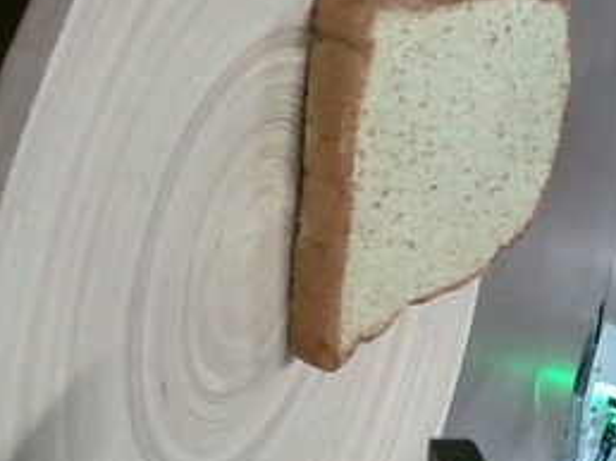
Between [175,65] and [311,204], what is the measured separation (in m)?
0.094

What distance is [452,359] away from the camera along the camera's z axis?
382mm

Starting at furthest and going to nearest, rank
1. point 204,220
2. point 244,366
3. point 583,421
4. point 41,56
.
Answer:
1. point 583,421
2. point 244,366
3. point 204,220
4. point 41,56

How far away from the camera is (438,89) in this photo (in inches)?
11.46

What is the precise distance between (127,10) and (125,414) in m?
0.101

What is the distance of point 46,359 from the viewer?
0.559ft

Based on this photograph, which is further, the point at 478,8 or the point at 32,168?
the point at 478,8

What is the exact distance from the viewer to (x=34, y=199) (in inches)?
5.26

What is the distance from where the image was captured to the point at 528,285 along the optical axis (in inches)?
30.65

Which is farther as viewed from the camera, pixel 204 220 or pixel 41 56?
pixel 204 220

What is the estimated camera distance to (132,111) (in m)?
0.180

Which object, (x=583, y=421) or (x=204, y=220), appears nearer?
(x=204, y=220)

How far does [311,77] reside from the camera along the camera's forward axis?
0.263 metres

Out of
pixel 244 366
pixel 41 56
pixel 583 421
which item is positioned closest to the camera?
pixel 41 56

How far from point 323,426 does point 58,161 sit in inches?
8.00

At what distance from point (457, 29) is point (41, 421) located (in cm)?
17.9

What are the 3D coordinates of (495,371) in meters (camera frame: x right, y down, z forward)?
(0.136, 0.101, 0.719)

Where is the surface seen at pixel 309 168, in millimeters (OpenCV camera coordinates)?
(0, -19, 275)

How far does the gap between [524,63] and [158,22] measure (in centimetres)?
18.7

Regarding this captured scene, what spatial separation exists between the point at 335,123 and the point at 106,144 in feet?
0.341

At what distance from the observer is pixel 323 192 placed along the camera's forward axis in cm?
27.6

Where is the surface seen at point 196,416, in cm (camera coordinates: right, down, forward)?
(-3.0, 4.9, 25.4)

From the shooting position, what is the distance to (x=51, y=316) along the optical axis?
0.545 ft
